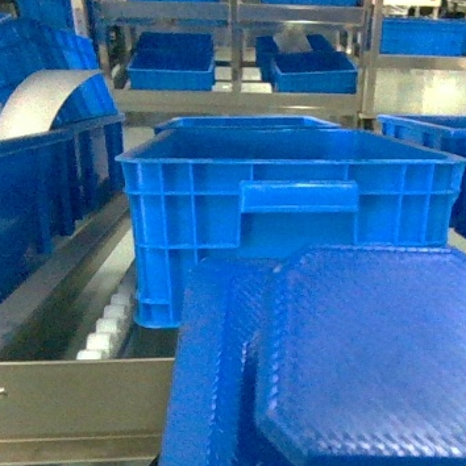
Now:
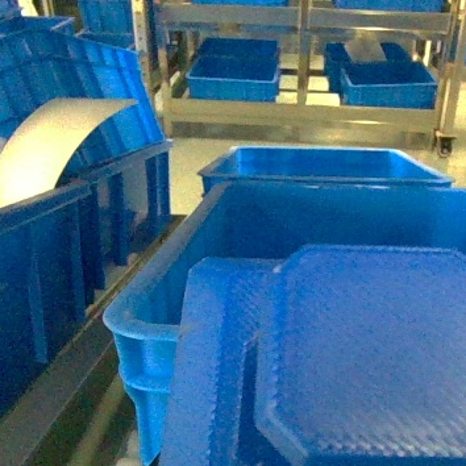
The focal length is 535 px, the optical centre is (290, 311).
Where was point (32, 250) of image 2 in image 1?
[39, 170]
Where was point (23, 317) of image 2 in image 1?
[35, 217]
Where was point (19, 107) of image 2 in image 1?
[11, 77]
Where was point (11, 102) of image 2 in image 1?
[4, 73]
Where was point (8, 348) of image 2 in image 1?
[28, 235]
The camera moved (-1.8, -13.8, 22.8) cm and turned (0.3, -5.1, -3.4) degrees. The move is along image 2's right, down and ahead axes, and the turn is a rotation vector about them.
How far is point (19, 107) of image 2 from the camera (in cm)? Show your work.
Same point in image 1: (11, 77)
Lens distortion: small
Corrected for the turn = (11, 77) rotated by (-0.3, 5.1, 3.4) degrees = (83, 75)
Shift in x = 83 - 19 = 64 px
Pixels from centre = 83 - 290 = -207 px
Depth = (focal length · move right - pixels from centre · move ahead) / shift = (535 · (-1.8) - (-207) · 22.8) / 64 = (-963 - (-4719.6)) / 64 = 3756.6 / 64 = 58.7 cm
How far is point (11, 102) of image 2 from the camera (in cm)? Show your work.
Same point in image 1: (4, 73)
Lens distortion: small
Corrected for the turn = (4, 73) rotated by (-0.3, 5.1, 3.4) degrees = (77, 71)
Shift in x = 77 - 11 = 66 px
Pixels from centre = 77 - 290 = -213 px
Depth = (focal length · move right - pixels from centre · move ahead) / shift = (535 · (-1.8) - (-213) · 22.8) / 66 = (-963 - (-4856.4)) / 66 = 3893.4 / 66 = 59.0 cm
